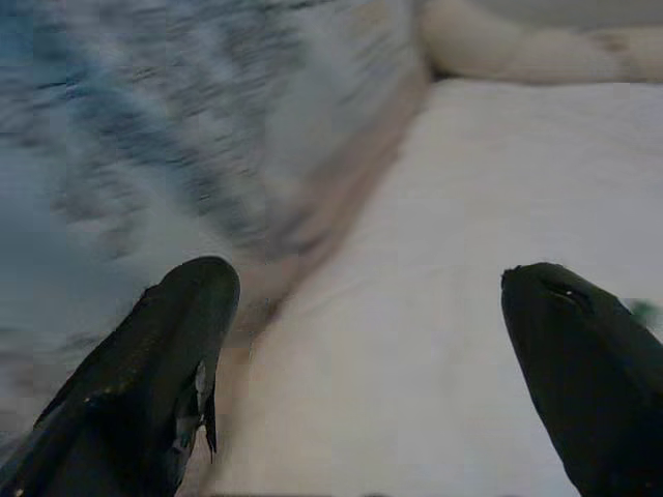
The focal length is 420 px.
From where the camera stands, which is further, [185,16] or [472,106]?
[472,106]

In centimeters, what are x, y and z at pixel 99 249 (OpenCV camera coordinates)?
(-13.3, 0.0, 24.0)

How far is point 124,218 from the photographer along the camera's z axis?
255 millimetres

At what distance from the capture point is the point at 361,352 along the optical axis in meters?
0.374

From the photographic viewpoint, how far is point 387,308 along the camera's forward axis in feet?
1.362

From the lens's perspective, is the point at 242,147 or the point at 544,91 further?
the point at 544,91

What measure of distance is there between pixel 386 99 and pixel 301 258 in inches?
15.70

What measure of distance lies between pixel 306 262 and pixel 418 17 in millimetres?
746

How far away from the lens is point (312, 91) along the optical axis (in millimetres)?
494

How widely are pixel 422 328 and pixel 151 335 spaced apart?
346mm

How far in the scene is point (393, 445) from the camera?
30.6 cm

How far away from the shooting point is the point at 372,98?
2.249 feet

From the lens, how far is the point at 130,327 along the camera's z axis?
69 mm

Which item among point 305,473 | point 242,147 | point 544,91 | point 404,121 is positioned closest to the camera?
point 305,473

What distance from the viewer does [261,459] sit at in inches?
12.12

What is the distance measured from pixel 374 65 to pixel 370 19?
0.229ft

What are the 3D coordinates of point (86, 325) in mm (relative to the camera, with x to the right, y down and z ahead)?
(-138, 42, 236)

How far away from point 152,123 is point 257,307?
19.7 centimetres

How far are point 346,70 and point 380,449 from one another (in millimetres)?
482

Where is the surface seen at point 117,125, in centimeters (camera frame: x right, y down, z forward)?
(-12.8, -7.3, 24.9)

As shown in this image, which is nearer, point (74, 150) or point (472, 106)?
point (74, 150)

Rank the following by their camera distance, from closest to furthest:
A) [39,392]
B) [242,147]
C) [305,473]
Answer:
[39,392]
[305,473]
[242,147]

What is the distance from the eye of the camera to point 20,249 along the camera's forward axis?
0.661ft
